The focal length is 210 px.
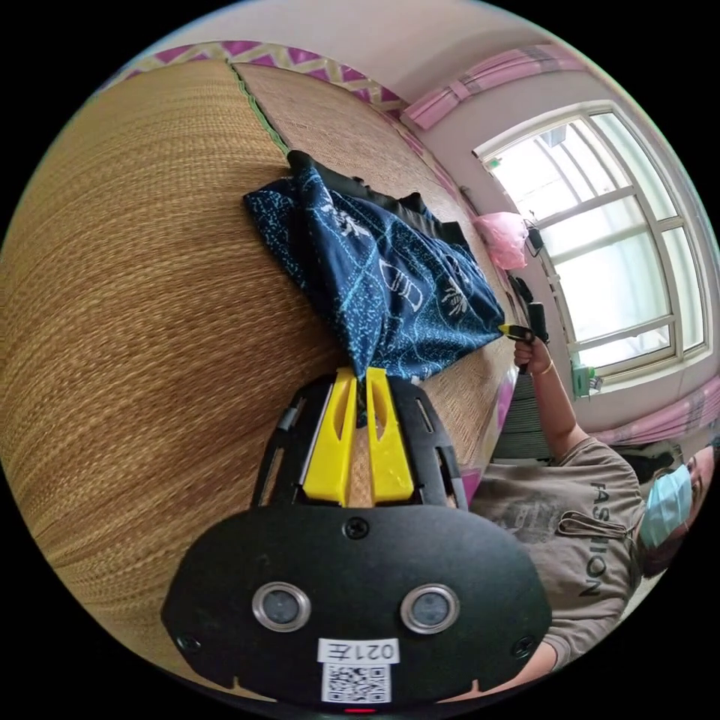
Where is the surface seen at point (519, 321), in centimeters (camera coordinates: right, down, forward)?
(90.0, -26.7, 100.2)

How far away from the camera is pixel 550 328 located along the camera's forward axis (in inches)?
51.23

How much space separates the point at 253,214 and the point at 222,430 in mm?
217

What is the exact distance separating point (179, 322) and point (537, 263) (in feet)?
6.289

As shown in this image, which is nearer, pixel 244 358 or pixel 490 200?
pixel 244 358

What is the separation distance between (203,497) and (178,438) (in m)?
0.049

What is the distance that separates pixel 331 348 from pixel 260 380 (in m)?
0.080

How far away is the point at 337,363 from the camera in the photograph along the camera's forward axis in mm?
217

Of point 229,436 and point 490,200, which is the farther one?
point 490,200

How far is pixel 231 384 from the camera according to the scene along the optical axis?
0.489ft

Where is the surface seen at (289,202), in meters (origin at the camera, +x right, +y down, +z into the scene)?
(-0.081, -0.183, 0.184)

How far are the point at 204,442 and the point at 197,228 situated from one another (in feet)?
0.642

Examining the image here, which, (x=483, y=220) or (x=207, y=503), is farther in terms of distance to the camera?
(x=483, y=220)

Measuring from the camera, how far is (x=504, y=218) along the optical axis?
2.666ft

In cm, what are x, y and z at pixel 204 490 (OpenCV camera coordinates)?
(-12.0, 9.2, 11.6)

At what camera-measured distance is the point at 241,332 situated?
0.529ft

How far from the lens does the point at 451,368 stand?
374 mm

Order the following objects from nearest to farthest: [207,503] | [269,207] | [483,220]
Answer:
[207,503], [269,207], [483,220]

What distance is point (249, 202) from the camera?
16.9cm

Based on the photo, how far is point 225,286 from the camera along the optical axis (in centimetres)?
15.6

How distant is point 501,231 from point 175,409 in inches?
52.82

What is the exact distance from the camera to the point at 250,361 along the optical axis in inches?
6.40

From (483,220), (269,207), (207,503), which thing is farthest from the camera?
(483,220)
